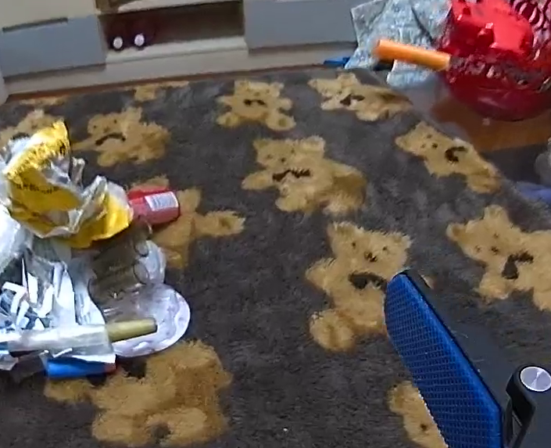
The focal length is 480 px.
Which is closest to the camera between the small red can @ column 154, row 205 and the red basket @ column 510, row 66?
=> small red can
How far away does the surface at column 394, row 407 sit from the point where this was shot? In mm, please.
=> 275
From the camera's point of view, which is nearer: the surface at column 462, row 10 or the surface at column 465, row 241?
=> surface at column 465, row 241
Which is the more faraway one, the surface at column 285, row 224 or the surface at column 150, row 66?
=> surface at column 150, row 66
